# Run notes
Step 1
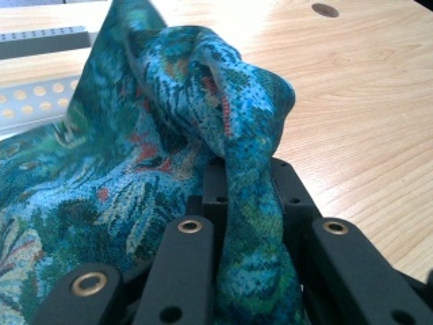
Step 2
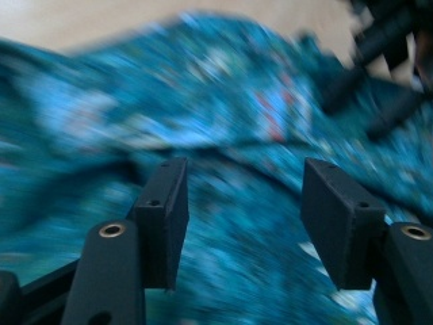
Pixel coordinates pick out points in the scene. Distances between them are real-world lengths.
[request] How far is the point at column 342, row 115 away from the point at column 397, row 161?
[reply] 0.051 meters
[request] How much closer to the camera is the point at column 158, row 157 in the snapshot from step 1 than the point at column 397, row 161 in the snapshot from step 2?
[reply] 0.078 meters
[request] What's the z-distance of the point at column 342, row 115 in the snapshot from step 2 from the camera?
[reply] 0.225 meters
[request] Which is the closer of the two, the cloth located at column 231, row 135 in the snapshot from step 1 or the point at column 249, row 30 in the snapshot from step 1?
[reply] The cloth located at column 231, row 135 in the snapshot from step 1
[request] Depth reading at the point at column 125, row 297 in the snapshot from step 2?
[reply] 0.048 meters
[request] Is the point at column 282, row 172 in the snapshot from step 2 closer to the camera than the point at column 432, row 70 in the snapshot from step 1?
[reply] Yes
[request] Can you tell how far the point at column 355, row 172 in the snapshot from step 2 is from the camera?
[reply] 0.185 meters
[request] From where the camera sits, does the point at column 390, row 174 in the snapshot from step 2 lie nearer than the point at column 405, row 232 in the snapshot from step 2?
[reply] No
